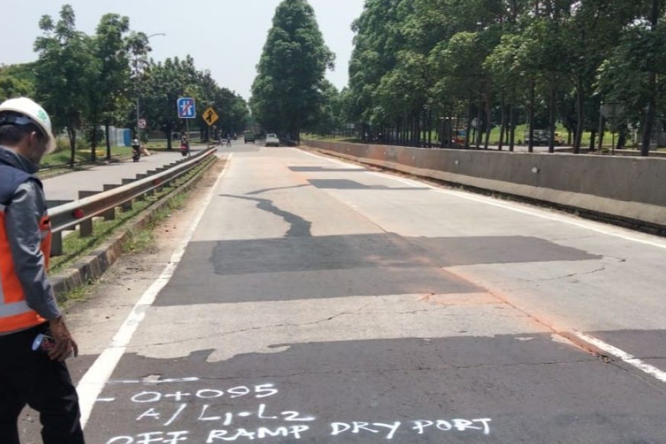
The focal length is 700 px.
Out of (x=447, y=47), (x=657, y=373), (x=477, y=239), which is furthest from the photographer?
(x=447, y=47)

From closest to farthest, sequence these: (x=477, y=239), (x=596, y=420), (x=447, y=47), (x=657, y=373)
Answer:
(x=596, y=420) → (x=657, y=373) → (x=477, y=239) → (x=447, y=47)

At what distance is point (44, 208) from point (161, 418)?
1.80 m

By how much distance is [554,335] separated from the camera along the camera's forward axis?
20.3ft

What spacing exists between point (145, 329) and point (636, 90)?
21.7 m

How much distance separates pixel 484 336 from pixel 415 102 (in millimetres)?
50452

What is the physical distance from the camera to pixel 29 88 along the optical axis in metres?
46.8

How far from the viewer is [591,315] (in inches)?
271

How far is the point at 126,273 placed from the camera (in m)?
9.68

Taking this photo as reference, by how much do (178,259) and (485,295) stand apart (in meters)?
5.07

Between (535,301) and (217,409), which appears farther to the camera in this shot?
(535,301)

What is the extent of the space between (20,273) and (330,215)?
42.8 ft

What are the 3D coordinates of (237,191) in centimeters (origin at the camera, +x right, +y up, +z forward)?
(-311, 98, 2312)

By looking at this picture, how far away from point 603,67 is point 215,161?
28053 mm

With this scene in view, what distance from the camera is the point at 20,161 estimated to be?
325 centimetres

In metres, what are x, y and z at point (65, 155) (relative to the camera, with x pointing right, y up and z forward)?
(-18.58, 4.64, 49.39)

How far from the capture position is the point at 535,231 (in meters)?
12.7

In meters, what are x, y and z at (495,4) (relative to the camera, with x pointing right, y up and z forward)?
(9.07, 12.11, 39.44)

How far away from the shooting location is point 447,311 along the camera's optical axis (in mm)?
7092

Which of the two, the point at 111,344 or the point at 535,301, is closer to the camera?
the point at 111,344

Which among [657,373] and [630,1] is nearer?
[657,373]

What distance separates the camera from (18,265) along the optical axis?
121 inches

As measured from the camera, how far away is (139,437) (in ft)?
13.9
